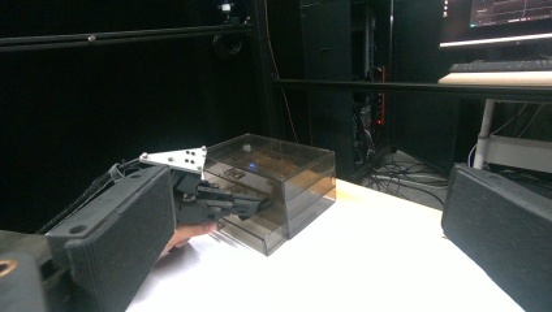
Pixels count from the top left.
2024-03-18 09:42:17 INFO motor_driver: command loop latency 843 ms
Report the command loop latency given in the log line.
843 ms
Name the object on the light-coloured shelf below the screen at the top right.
A keyboard
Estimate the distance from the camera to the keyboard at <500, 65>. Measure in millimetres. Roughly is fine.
1186 millimetres
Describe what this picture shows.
A transparent, smoky-tinted box sits on a white tabletop with a dark gripper and a hand beside it, while black gripper jaws frame the view and cables and equipment fill the dark background.
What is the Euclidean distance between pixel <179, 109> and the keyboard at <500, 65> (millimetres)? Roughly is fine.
1386 millimetres
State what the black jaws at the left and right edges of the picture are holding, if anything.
Nothing; they are open
